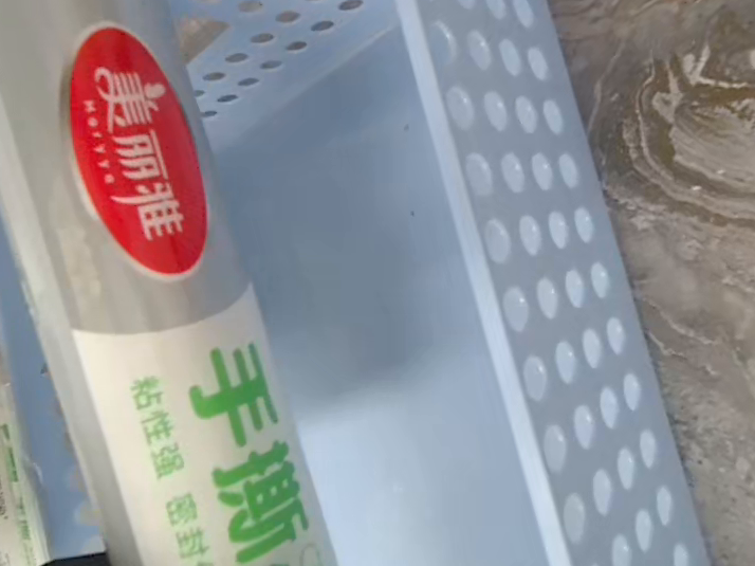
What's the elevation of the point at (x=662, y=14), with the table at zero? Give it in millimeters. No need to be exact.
0 millimeters

